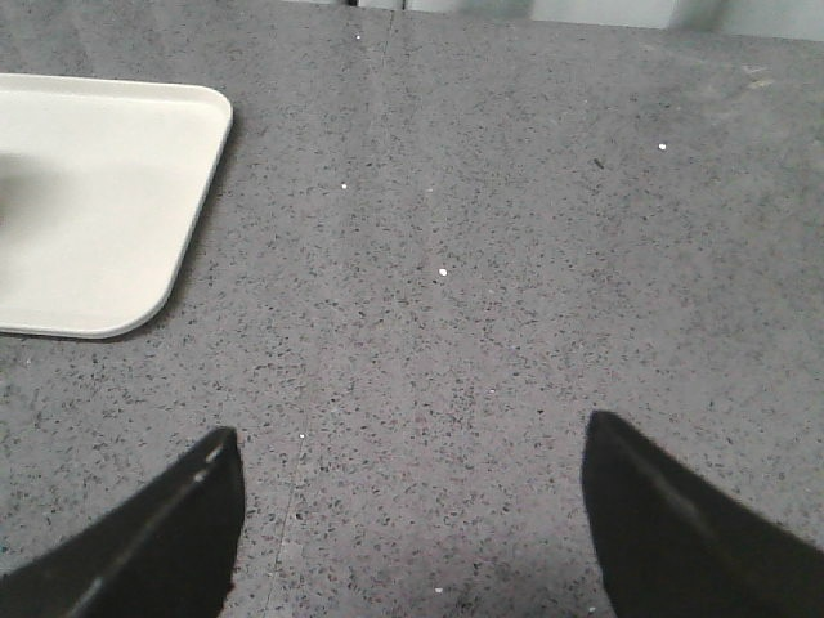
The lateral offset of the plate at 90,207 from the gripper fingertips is 8 inches to the left.
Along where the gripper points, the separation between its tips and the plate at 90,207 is 12 inches.
